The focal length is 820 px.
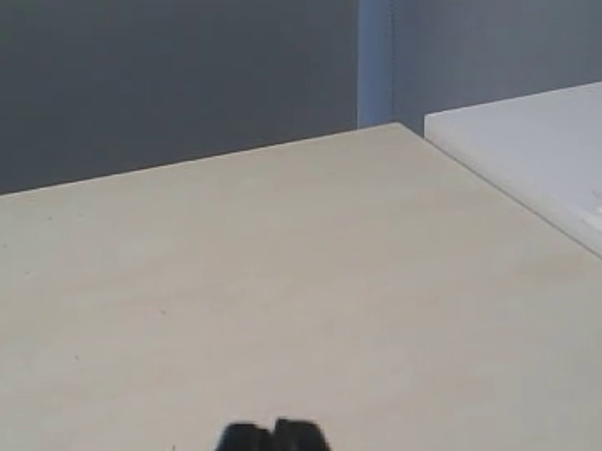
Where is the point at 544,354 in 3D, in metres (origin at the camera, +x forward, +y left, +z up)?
(0.448, -0.131, -0.070)

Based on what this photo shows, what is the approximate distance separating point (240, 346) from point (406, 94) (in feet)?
2.191

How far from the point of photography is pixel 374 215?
604 mm

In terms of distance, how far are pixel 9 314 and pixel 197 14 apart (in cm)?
48.3

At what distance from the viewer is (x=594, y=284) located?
0.508 meters

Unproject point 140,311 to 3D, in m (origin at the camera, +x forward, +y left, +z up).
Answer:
(0.502, 0.099, -0.052)

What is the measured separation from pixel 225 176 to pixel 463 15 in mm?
515

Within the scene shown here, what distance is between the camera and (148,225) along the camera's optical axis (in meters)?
0.604

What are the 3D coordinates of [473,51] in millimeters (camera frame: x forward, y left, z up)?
(1088, -223, 225)

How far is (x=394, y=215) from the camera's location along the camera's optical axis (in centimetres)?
60.2

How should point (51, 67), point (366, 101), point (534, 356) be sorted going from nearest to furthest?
point (534, 356), point (51, 67), point (366, 101)

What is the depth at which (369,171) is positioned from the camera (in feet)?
2.211

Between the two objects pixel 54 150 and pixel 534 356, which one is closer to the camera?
pixel 534 356

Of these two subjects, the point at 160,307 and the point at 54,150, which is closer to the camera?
the point at 160,307

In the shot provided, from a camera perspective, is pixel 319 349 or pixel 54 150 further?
pixel 54 150

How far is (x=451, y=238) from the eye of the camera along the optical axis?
0.565 metres

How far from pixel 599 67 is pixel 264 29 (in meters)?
0.536

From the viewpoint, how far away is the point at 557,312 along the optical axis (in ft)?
1.583

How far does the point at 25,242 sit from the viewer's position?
590 millimetres

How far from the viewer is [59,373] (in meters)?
0.450

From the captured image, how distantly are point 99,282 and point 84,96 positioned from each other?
0.392 m

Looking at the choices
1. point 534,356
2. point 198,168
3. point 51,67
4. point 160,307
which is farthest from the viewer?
point 51,67

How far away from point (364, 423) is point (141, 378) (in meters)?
0.125
